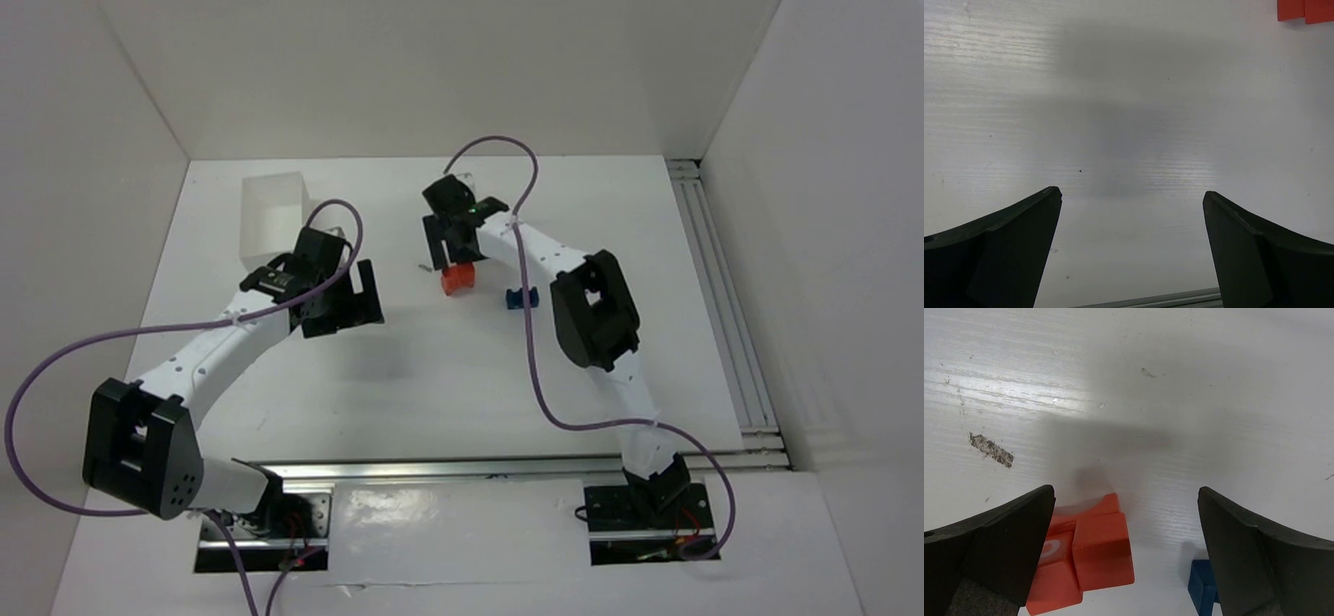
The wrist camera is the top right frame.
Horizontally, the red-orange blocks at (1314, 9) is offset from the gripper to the right.
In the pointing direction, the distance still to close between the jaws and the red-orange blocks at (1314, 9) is 14.4 cm.
